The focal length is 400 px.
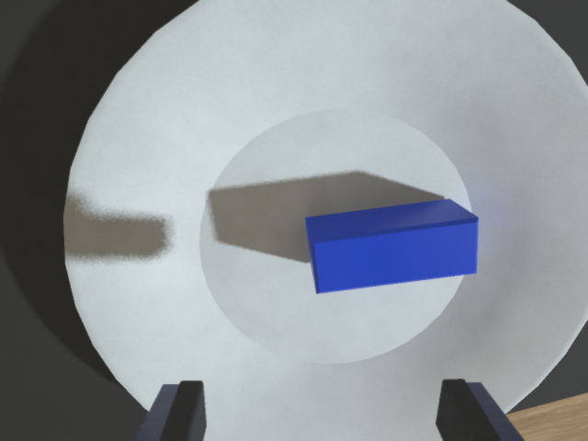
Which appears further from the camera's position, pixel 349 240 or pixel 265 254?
pixel 265 254

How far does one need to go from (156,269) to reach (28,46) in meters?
0.090

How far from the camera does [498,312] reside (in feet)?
0.550

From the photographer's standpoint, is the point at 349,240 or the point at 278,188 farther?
the point at 278,188

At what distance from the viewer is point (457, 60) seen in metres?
0.131

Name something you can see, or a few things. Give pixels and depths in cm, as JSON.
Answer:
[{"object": "plate", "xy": [319, 140], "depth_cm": 14.9}, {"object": "block", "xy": [391, 245], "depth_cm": 13.5}]

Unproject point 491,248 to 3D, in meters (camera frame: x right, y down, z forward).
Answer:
(0.081, 0.011, 0.163)

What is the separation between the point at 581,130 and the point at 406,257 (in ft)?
0.235

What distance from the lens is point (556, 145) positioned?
13.8cm

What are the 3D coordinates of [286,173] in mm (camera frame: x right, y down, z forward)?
(-3, -18, 152)

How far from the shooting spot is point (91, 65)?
14.1 cm

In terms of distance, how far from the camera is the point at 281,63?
132 mm

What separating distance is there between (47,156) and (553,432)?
4.379 ft

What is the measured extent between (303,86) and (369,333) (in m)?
0.109

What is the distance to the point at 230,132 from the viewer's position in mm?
144

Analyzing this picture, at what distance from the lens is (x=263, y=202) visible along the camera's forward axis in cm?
15.5

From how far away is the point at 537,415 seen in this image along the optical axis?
103.6 centimetres
